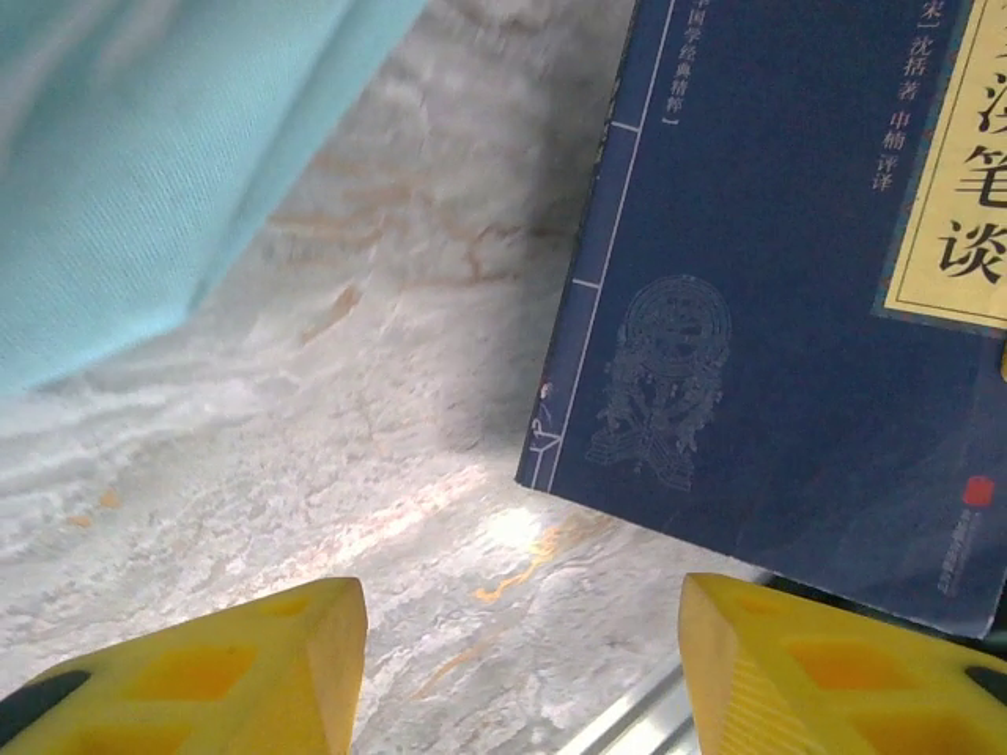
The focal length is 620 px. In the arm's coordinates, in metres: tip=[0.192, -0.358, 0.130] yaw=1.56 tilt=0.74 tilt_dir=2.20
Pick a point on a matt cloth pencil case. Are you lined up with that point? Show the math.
Matt cloth pencil case: pixel (142, 159)
Spot straight below the gripper: (289, 479)
Offset right in the image ~ -0.044 m
Offset up in the image ~ 0.070 m
Image right, in the arm's axes = (cos(yaw), sin(yaw)) = (cos(1.56), sin(1.56)) = (0.011, 1.000)
Image up, in the arm's axes = (-sin(yaw), cos(yaw)) = (-1.000, 0.011)
Move = offset right * image right + offset up * image up = -0.044 * (0.011, 1.000) + 0.070 * (-1.000, 0.011) = (-0.070, -0.043) m
Target = tip + move = (0.192, -0.358) + (-0.070, -0.043) = (0.122, -0.401) m
Length of the move = sqrt((-0.070)**2 + (-0.043)**2) = 0.082 m
Lined up (within 0.02 m)? 0.082 >= 0.02, so no
